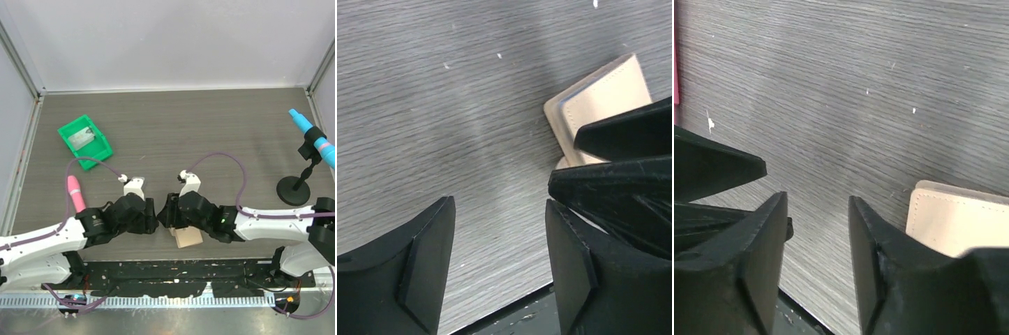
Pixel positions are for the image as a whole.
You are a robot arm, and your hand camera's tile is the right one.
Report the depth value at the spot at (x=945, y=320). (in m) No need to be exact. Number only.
0.04
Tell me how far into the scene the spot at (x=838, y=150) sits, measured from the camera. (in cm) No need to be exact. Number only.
22
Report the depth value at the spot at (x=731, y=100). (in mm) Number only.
269
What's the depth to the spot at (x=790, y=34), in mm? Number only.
233
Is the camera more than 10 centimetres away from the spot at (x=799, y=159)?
Yes
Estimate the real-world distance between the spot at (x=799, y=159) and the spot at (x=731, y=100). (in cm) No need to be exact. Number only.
9
